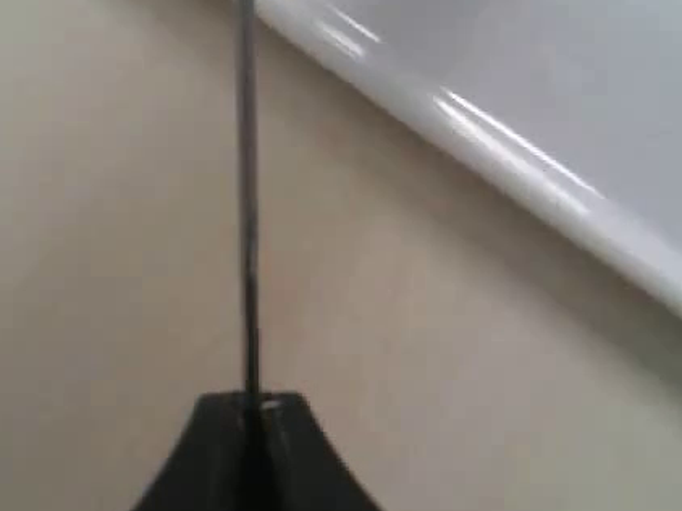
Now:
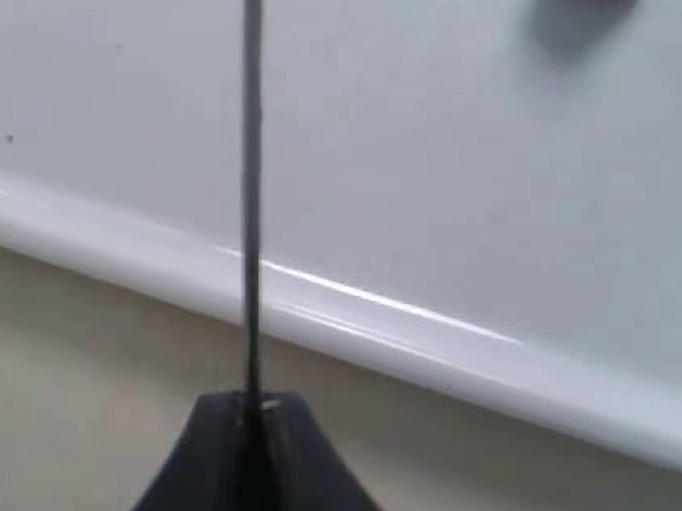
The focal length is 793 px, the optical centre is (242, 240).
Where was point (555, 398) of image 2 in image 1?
[668, 281]
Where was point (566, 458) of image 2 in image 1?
[658, 330]
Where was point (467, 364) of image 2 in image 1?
[607, 234]
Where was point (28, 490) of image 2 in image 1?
[221, 219]
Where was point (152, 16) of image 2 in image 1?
out of view
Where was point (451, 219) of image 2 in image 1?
[628, 118]
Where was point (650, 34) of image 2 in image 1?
out of view
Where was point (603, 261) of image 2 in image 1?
out of view
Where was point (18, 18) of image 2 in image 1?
out of view
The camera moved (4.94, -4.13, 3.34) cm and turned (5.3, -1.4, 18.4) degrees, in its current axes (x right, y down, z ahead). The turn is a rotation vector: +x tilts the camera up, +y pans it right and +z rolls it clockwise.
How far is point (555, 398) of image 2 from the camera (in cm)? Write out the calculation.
Same point in image 1: (668, 281)
Lens distortion: small
Corrected for the turn = (668, 281) rotated by (-5.3, 1.4, -18.4) degrees = (696, 213)
Parallax in y = 213 - 398 = -185 px
Pixels from centre = 213 - 240 = -27 px
Depth = (focal length × move down - pixels from centre × move ahead) / parallax = (793 × (-4.13) - (-27) × 3.34) / (-185) = (-3275.09 - (-90.18)) / (-185) = -3184.91 / (-185) = 17.2 cm
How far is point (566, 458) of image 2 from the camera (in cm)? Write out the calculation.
Same point in image 1: (658, 330)
Lens distortion: small
Corrected for the turn = (658, 330) rotated by (-5.3, 1.4, -18.4) degrees = (705, 263)
Parallax in y = 263 - 458 = -195 px
Pixels from centre = 263 - 240 = 23 px
Depth = (focal length × move down - pixels from centre × move ahead) / parallax = (793 × (-4.13) - 23 × 3.34) / (-195) = (-3275.09 - 76.82) / (-195) = -3351.91 / (-195) = 17.2 cm
